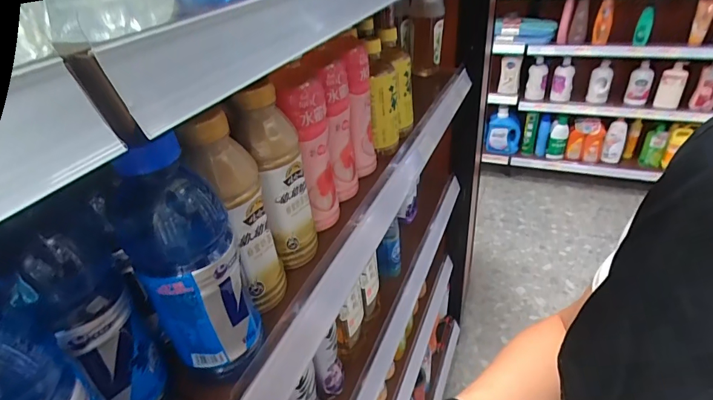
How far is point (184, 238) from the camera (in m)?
0.272
